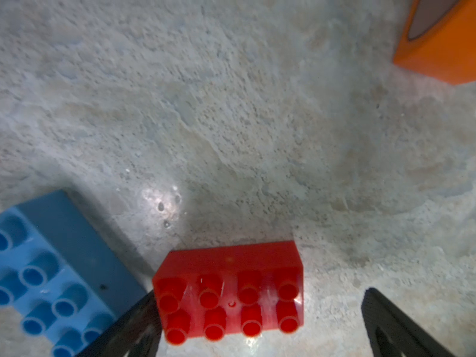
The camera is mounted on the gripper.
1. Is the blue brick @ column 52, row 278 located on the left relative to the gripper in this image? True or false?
True
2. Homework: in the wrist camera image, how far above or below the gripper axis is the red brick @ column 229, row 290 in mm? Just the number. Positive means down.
-10
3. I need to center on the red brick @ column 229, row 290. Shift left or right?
left
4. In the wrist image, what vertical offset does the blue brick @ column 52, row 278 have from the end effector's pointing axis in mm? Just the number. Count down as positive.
-18
